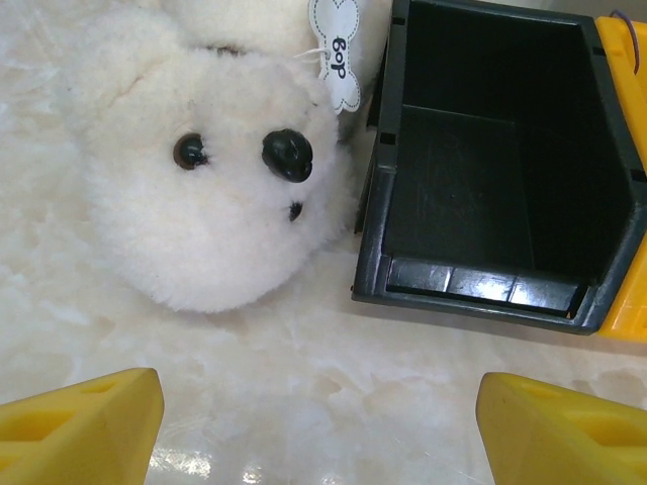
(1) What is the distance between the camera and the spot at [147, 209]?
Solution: approximately 14.9 centimetres
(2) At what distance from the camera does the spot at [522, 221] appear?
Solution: approximately 25.0 centimetres
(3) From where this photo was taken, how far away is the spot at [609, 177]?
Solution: approximately 18.5 centimetres
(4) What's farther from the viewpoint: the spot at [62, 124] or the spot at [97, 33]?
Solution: the spot at [62, 124]
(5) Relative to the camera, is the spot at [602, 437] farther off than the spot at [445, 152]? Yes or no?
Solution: no
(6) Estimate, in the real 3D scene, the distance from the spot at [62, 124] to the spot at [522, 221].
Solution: approximately 31.5 centimetres
